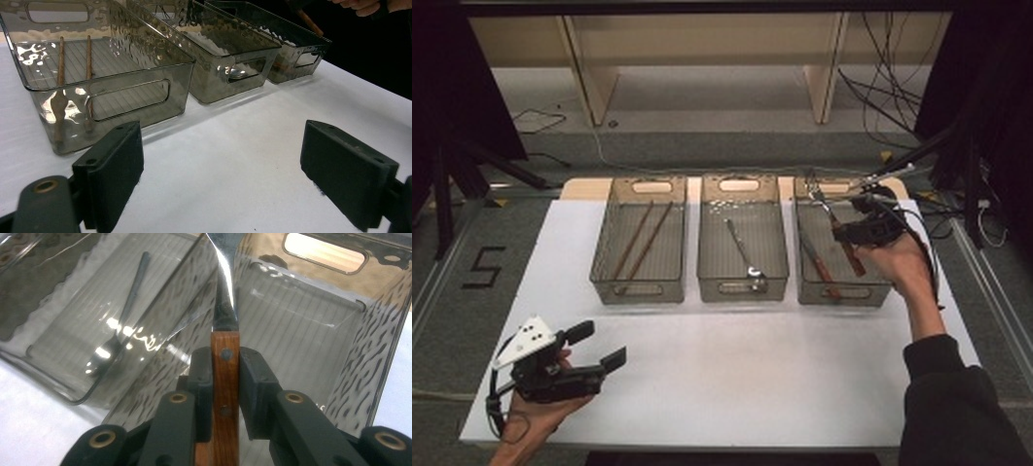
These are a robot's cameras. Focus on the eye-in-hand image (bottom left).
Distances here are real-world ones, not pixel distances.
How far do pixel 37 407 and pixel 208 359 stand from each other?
241mm

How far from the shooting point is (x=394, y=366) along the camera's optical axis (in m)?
0.22

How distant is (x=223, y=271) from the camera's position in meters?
0.09

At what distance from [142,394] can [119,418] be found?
25 mm

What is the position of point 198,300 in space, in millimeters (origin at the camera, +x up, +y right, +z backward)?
(42, -7, -182)

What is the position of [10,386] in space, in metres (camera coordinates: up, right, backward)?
(-0.042, -0.221, -0.239)

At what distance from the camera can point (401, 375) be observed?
0.22m

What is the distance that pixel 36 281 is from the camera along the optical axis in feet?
0.76

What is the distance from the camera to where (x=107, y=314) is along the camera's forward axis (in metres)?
0.27

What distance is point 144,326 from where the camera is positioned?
0.18 meters

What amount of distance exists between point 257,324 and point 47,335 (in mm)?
256

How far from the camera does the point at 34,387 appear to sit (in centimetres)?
23.6

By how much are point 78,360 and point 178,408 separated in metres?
0.23

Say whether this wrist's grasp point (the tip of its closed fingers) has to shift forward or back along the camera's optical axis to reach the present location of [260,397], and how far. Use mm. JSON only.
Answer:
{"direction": "back", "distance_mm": 43}

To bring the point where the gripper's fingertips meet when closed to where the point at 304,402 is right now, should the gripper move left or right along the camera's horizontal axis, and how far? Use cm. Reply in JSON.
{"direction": "right", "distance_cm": 2.2}

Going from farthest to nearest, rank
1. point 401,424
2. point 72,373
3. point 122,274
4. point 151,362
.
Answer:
1. point 122,274
2. point 72,373
3. point 401,424
4. point 151,362

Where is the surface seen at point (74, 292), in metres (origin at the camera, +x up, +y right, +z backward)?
(0.075, -0.174, -0.278)

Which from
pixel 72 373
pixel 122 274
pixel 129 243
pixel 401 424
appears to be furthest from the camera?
pixel 129 243

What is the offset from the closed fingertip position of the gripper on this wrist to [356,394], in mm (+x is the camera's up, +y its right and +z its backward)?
(-29, 110, -53)

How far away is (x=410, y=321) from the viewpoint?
239 millimetres

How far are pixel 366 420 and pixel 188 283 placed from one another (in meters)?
0.19

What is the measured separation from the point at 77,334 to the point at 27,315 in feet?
0.17

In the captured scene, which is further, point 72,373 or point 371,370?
point 72,373

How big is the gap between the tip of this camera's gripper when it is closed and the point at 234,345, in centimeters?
3.0

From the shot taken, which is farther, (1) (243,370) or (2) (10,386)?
(2) (10,386)

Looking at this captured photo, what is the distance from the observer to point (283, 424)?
2.40 inches

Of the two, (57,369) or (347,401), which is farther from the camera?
(57,369)
